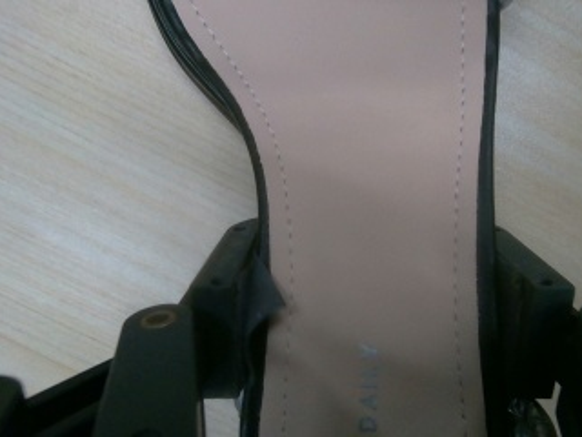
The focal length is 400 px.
### How far is the sandal located at [368, 182] from where the picture was taken?
8.0 cm

### Need depth of the spot at [108, 172] from the camera.
12.2 cm

### Distance of the spot at [339, 314] from the lens?
7.8 cm

